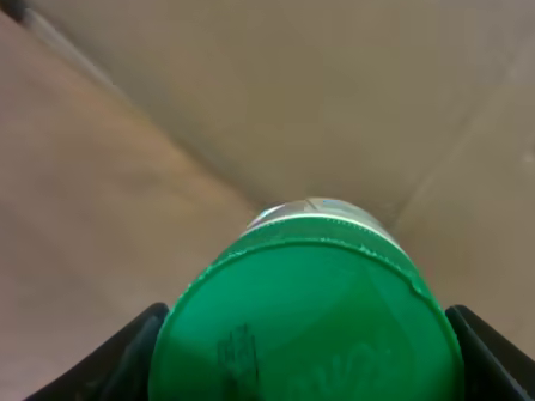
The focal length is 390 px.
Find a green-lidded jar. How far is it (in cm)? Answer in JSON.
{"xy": [305, 322], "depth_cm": 7.3}
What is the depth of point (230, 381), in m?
0.074
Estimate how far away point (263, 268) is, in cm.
7.4
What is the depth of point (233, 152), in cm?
42.5
